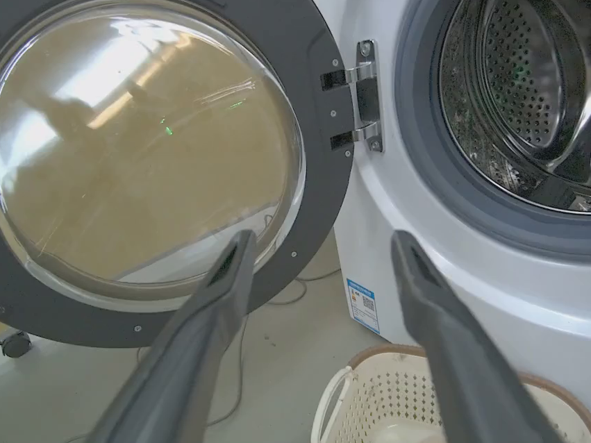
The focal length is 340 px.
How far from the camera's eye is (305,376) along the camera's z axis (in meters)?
0.65

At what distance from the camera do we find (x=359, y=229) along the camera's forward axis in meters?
0.55

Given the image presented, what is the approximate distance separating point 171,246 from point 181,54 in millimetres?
198

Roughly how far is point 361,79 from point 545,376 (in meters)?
0.43

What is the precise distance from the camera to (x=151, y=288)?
397 millimetres

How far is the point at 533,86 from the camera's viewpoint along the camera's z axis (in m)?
0.59

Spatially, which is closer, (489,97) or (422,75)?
(422,75)

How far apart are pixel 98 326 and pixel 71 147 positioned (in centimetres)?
20.5

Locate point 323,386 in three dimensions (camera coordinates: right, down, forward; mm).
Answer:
(51, 306, 622)

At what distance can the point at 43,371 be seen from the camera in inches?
31.30

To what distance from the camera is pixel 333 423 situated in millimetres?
419

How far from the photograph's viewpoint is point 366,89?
1.358ft

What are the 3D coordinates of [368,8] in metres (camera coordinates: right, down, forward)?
(0.083, -0.244, 0.380)

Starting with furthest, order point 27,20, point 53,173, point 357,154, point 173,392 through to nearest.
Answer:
point 357,154 → point 53,173 → point 27,20 → point 173,392

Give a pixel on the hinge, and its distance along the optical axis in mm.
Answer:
(360, 96), 417 mm

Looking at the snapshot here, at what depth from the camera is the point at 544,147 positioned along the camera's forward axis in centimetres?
62.0

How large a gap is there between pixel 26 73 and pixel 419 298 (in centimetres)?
35.9

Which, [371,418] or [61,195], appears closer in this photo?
[61,195]
